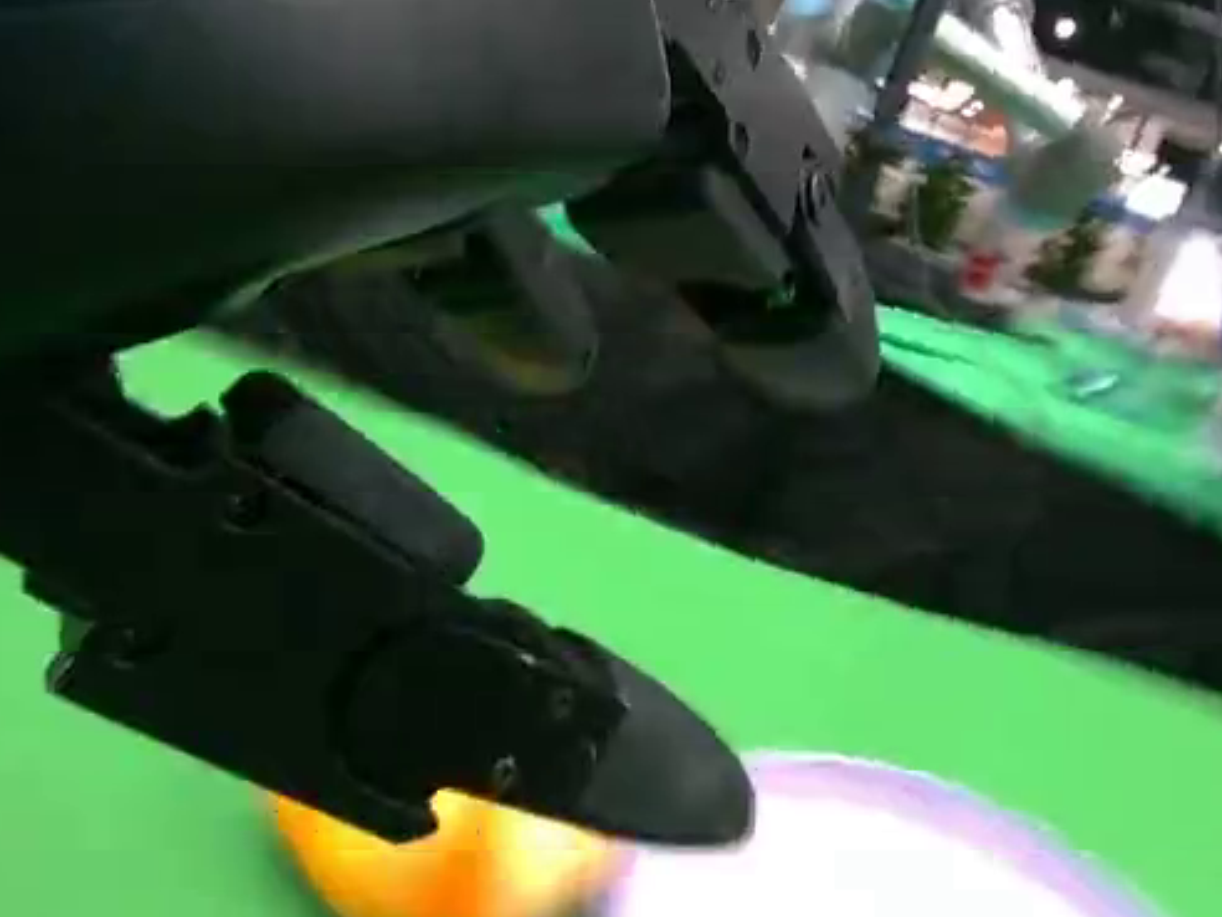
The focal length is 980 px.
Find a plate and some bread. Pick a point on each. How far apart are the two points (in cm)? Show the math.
Plate: pixel (925, 910), depth ~ 31.3 cm
Bread: pixel (440, 883), depth ~ 24.1 cm
Offset across the image ~ 14.4 cm
Depth offset = 31.3 - 24.1 = 7.2 cm
Straight-line distance = sqrt(offset across the image**2 + depth offset**2) = sqrt(14.4**2 + 7.2**2) = 16.1 cm
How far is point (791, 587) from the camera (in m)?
0.534
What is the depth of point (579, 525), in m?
0.525
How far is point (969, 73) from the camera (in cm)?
147.0
